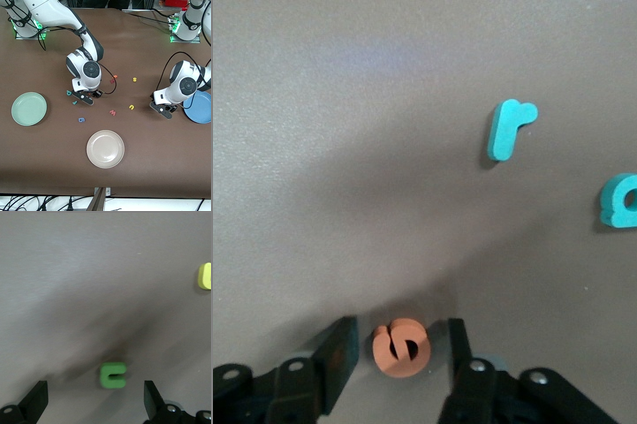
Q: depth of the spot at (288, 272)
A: About 147 mm.
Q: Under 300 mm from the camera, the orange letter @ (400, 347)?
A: Yes.
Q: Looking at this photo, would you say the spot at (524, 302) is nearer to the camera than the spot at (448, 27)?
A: No.
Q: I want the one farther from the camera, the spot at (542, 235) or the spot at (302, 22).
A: The spot at (542, 235).
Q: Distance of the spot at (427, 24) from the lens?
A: About 139 mm.
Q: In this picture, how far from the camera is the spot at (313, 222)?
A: About 145 mm.
